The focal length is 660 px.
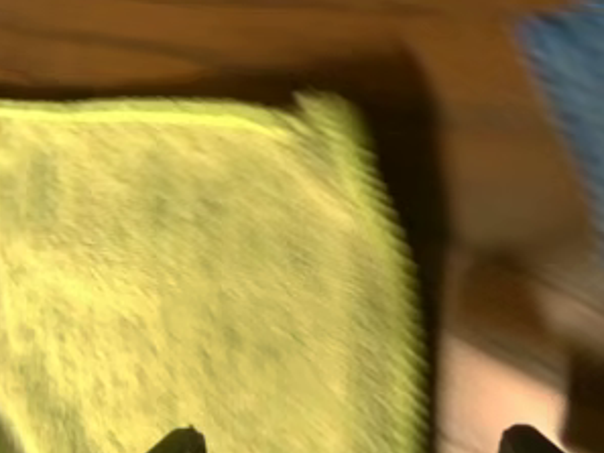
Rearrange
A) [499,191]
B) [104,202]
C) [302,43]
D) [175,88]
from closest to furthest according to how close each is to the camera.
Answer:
1. [499,191]
2. [302,43]
3. [175,88]
4. [104,202]

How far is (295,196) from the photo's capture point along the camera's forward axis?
13.0 centimetres

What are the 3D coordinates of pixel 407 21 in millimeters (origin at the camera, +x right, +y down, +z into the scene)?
(17, -33, 105)

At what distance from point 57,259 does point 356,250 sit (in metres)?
0.115

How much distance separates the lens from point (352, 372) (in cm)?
12.7

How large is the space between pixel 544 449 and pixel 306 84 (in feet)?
0.246

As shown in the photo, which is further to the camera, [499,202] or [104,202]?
[104,202]

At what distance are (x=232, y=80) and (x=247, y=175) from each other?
2.0 cm

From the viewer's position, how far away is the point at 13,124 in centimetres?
21.0

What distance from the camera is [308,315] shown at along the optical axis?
5.23 inches

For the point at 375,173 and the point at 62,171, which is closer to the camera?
the point at 375,173

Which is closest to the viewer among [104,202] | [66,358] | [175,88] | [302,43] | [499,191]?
[499,191]

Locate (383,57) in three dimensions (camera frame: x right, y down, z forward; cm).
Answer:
(1.4, -2.8, 11.0)

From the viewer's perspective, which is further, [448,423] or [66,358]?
[66,358]

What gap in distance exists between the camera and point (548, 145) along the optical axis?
0.092m

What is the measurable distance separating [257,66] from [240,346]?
0.202ft

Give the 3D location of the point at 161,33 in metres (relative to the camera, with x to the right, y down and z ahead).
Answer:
(-0.031, -0.044, 0.152)

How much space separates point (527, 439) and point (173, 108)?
0.104 m

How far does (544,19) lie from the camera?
88 mm

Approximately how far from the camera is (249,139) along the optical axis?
13.6cm

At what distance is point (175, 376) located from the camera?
0.170 metres

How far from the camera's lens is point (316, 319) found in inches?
5.18
